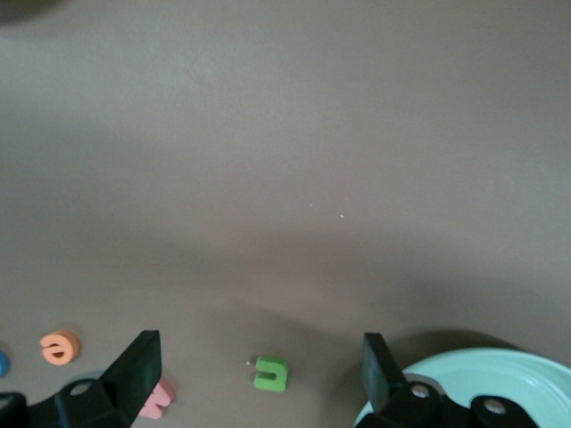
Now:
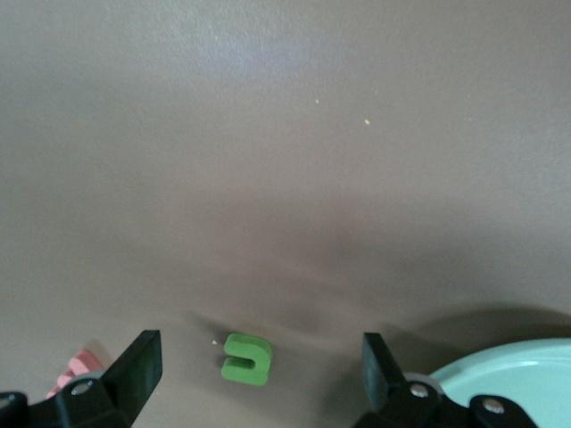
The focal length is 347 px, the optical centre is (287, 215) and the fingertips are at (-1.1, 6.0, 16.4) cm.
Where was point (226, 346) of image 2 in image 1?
[257, 365]
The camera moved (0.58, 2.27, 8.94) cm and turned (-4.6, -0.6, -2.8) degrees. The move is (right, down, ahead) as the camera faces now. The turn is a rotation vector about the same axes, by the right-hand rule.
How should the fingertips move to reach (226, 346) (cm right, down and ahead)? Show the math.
Match in image 1: (257, 365)
Lens distortion: small
Corrected for the turn = (257, 365) rotated by (4.6, 0.6, 2.8) degrees = (255, 331)
Shift in x = 255 - 226 = 29 px
Pixels from centre = 255 - 287 = -32 px
Depth = (focal length * move right - pixels from centre * move ahead) / shift = (347 * 0.58 - (-32) * 8.94) / 29 = (201.26 - (-286.08)) / 29 = 487.34 / 29 = 16.8 cm
Right of the camera = (x - centre x) * depth / focal length = (226 - 287) * 16.8 / 347 = -3.0 cm
Down from the camera = (y - centre y) * depth / focal length = (346 - 215) * 16.8 / 347 = 6.3 cm
Offset = (right, down, depth) - fingertips = (-3.0, 6.3, 16.8) - (-1.1, 6.0, 16.4) = (-1.9, 0.3, 0.4) cm
Is that point where the fingertips would close? yes
